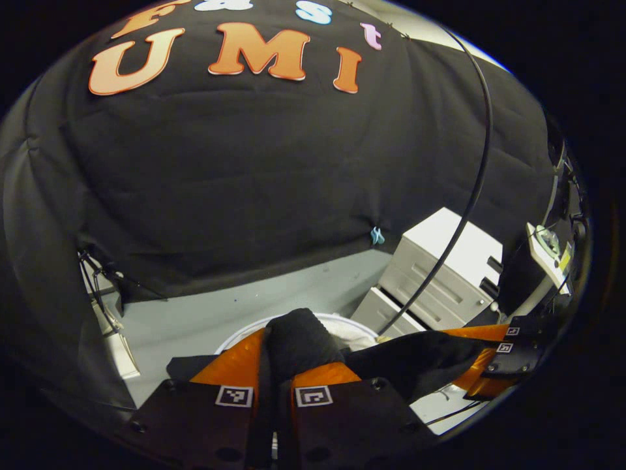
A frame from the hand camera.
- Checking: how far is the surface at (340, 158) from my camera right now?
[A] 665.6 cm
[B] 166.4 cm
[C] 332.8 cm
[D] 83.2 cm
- [D] 83.2 cm
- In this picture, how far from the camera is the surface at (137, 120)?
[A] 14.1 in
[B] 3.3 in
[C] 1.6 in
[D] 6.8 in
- [A] 14.1 in
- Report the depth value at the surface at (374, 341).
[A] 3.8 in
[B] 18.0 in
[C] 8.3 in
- [B] 18.0 in
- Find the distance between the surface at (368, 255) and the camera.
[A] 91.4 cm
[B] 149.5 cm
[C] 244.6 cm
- [B] 149.5 cm
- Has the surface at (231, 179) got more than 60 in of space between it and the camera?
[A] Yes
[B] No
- [B] No
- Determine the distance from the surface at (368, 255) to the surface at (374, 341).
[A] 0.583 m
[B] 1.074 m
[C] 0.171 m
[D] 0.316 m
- [B] 1.074 m
